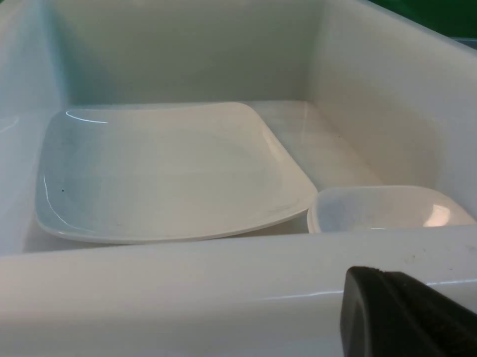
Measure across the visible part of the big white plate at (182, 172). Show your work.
Real span ~ 24.5 cm
Edge pixels: (38, 178), (299, 168)
Apparent span = sqrt((299 - 38)**2 + (178 - 168)**2) = 261 px
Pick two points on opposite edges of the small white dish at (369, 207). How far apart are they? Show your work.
Real span ~ 11.6 cm
Edge pixels: (307, 211), (456, 203)
Apparent span = sqrt((456 - 307)**2 + (211 - 203)**2) = 149 px
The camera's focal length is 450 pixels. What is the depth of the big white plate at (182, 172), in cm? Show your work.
Distance from the camera = focal length * real span / apparent span = 450 * 24.5 / 261 = 42.2 cm
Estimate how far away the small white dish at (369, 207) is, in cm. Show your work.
Distance from the camera = focal length * real span / apparent span = 450 * 11.6 / 149 = 35.0 cm
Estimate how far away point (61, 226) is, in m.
0.353
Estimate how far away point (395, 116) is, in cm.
43.5
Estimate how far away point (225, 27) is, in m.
0.554
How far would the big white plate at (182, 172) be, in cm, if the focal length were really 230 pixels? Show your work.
Distance from the camera = focal length * real span / apparent span = 230 * 24.5 / 261 = 21.6 cm
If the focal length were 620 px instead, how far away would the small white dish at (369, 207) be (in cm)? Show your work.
Distance from the camera = focal length * real span / apparent span = 620 * 11.6 / 149 = 48.3 cm
